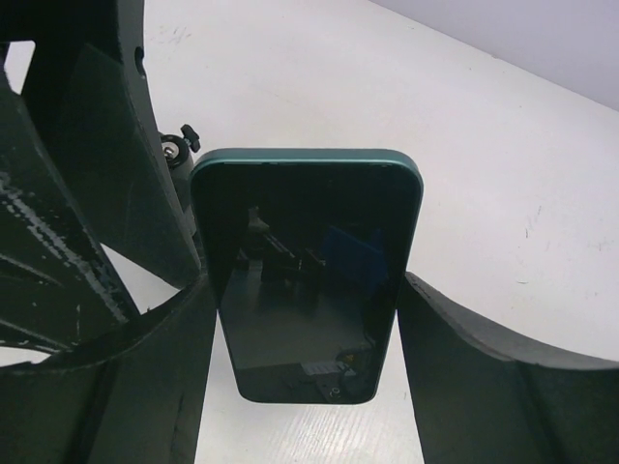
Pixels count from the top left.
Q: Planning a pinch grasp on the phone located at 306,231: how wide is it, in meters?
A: Just about 0.070 meters.
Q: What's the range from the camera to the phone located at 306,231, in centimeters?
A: Close to 12.4 centimeters.
